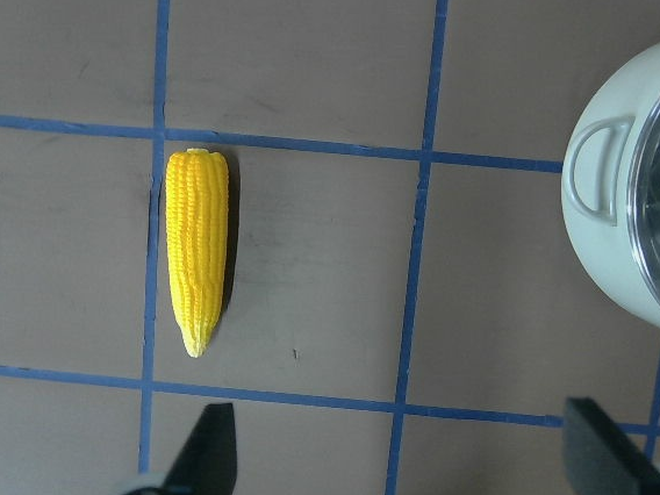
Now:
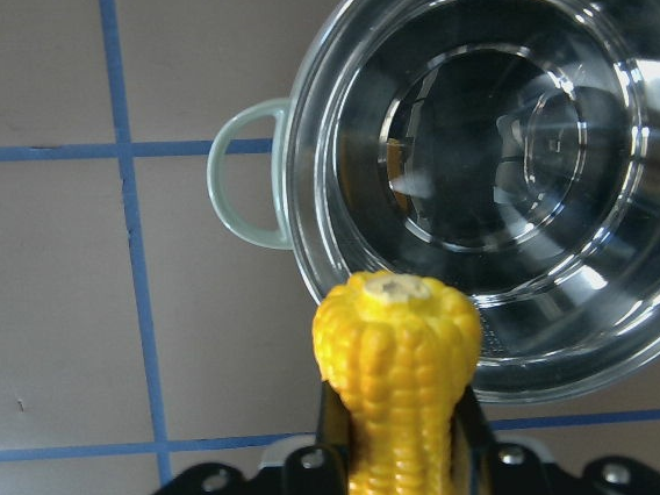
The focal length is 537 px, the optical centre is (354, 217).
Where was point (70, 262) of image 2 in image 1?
[364, 238]
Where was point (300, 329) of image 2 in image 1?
[534, 319]
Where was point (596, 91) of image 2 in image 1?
out of view
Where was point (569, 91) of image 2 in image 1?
out of view
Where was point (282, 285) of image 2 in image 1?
[526, 279]
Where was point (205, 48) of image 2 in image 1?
[502, 87]
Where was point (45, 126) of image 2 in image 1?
[372, 131]
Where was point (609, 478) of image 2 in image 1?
on the gripper
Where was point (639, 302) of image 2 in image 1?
out of view
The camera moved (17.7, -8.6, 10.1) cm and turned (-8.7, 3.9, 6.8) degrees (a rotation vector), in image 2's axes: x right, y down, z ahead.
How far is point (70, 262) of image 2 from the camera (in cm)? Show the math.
In image 1: (364, 238)
Lens distortion: small
Without the rotation = (364, 238) rotated by (8.7, -3.9, -6.8) degrees = (325, 157)
Parallax in x = 325 - 70 = 255 px
Pixels from centre = 325 - 354 = -29 px
Depth = (focal length × move right - pixels from centre × move ahead) / parallax = (537 × 17.7 - (-29) × 10.1) / 255 = (9504.9 - (-292.9)) / 255 = 9797.8 / 255 = 38.4 cm
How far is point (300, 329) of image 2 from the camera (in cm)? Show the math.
In image 1: (534, 319)
Lens distortion: small
Without the rotation = (534, 319) rotated by (8.7, -3.9, -6.8) degrees = (498, 216)
Parallax in x = 498 - 300 = 198 px
Pixels from centre = 498 - 354 = 144 px
Depth = (focal length × move right - pixels from centre × move ahead) / parallax = (537 × 17.7 - 144 × 10.1) / 198 = (9504.9 - 1454.4) / 198 = 8050.5 / 198 = 40.7 cm
